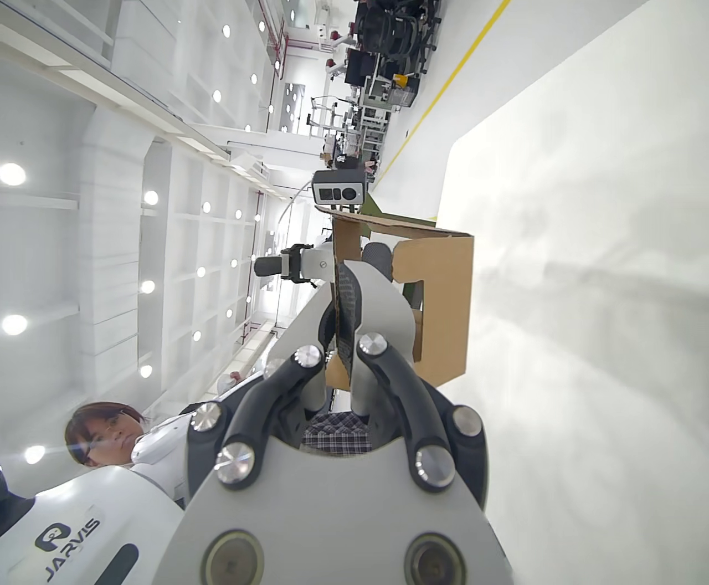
The distance from the camera to the spot at (x=257, y=77) is 20.9 feet.
Measured from the camera, the spot at (x=237, y=267) is 23.1 feet away.
The range from the camera to the spot at (x=538, y=63) is 4.1 feet.
The distance of the spot at (x=83, y=506) from the spot at (x=538, y=63) is about 7.1 feet.
The spot at (x=237, y=89) sits 18.6 feet from the camera.
The spot at (x=83, y=506) has a depth from the camera of 0.9 feet.
